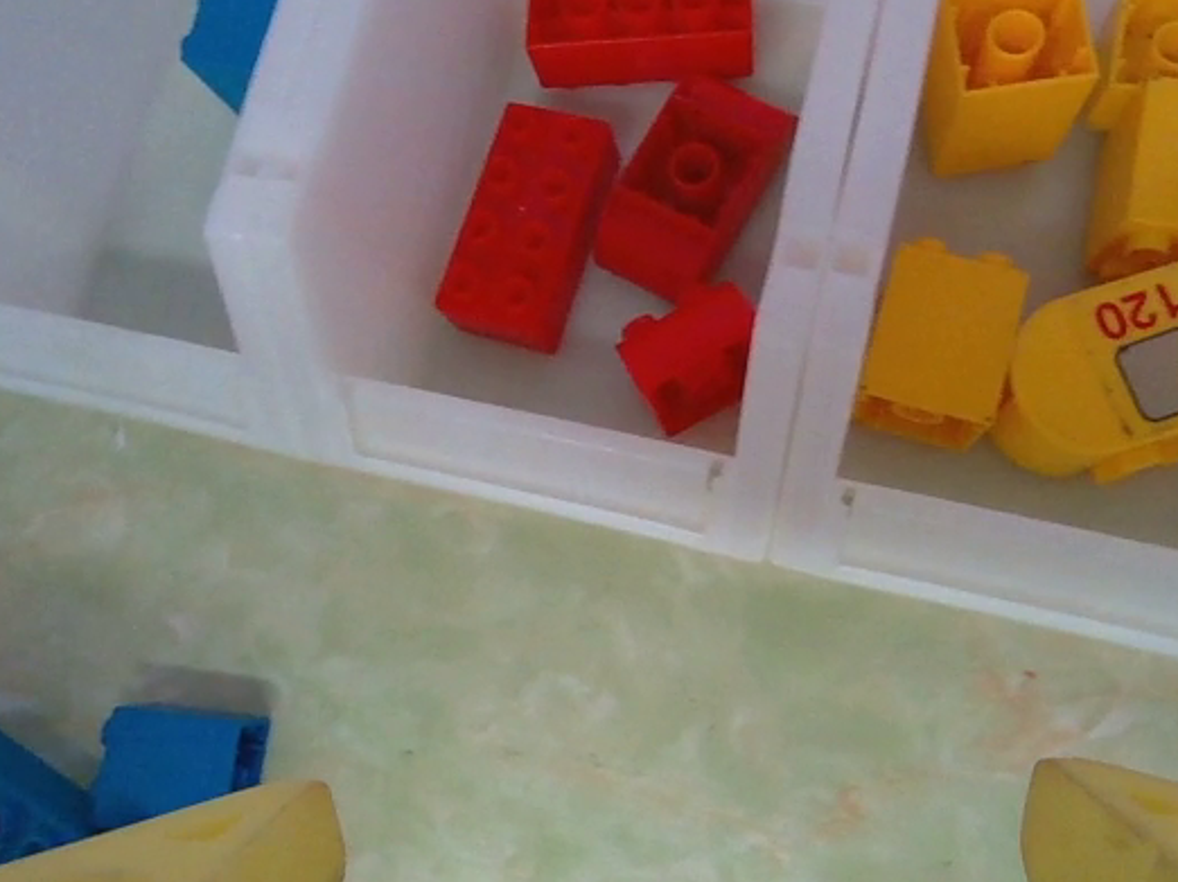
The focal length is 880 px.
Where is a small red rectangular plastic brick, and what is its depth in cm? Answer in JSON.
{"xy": [623, 14], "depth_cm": 24.4}
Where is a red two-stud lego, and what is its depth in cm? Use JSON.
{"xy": [698, 172], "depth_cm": 24.0}
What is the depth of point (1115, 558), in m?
0.184
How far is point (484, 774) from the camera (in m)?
0.237
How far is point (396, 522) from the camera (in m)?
0.253
